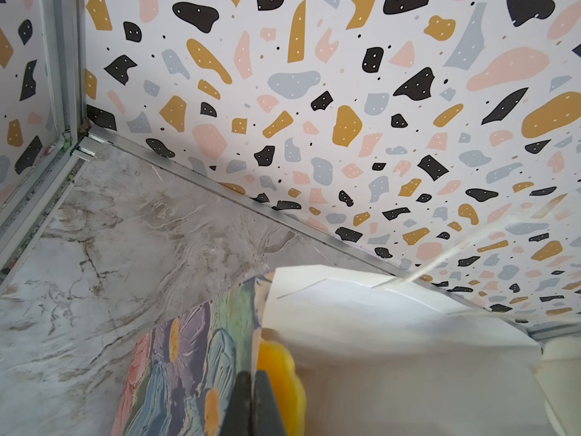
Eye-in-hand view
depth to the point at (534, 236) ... 584 mm
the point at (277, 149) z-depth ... 443 mm
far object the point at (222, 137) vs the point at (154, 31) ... The point at (222, 137)
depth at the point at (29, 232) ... 287 mm
